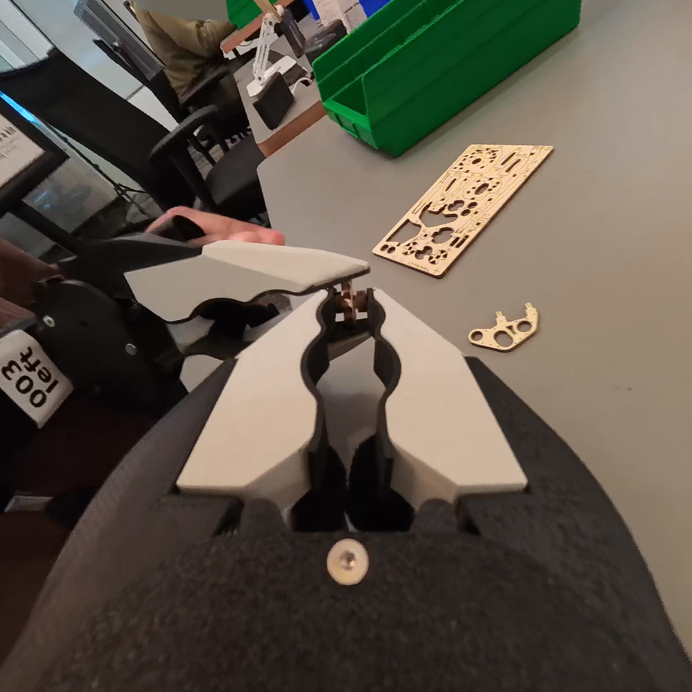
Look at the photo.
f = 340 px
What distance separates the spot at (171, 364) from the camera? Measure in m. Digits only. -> 0.17
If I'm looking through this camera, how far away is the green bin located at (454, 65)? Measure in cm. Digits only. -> 36
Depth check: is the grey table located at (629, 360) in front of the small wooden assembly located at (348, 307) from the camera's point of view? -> No
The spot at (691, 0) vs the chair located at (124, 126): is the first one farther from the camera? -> No
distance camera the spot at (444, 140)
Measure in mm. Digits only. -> 390
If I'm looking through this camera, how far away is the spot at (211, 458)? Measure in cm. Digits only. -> 7
